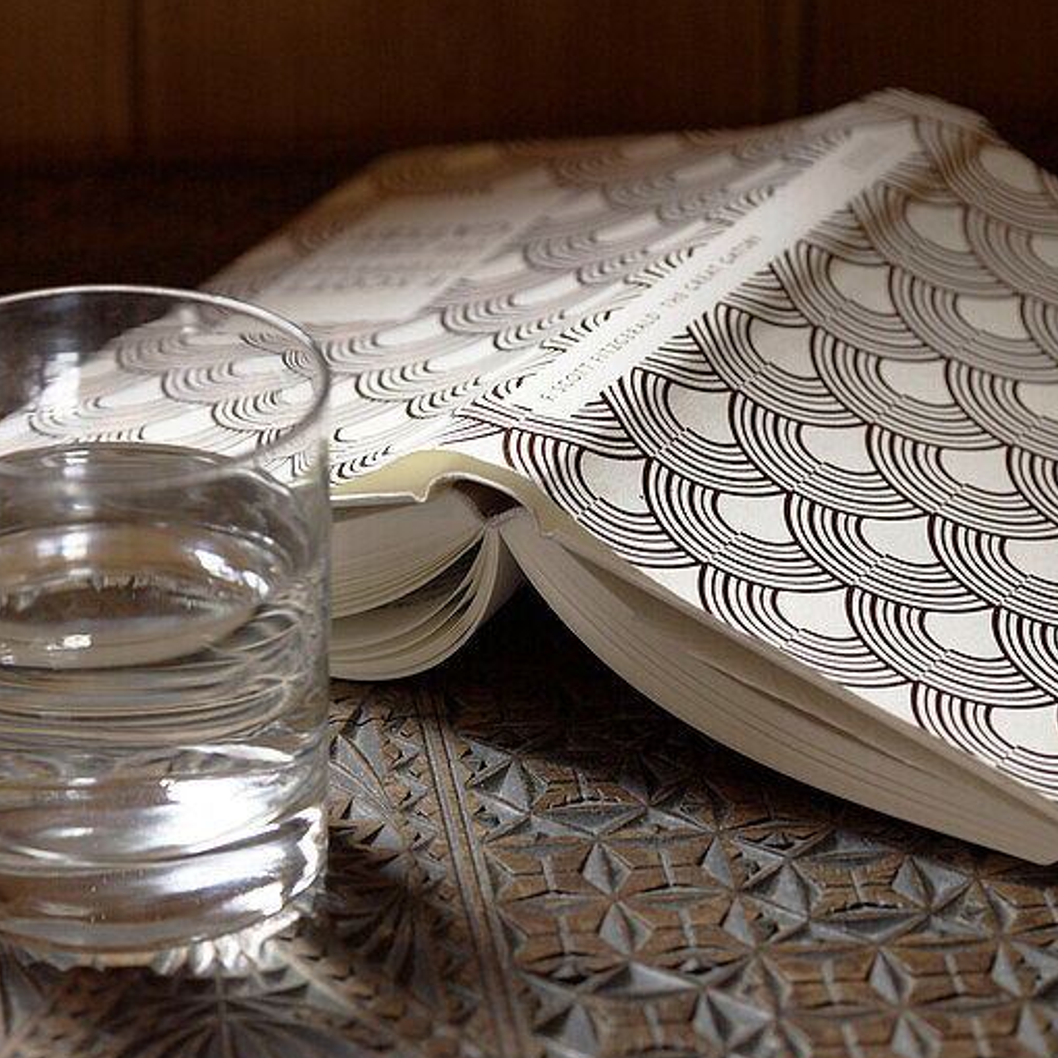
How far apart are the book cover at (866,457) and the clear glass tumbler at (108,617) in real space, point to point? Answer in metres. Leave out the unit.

0.148

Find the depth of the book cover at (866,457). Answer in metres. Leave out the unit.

0.689

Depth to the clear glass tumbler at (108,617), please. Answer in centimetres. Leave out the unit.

62.8

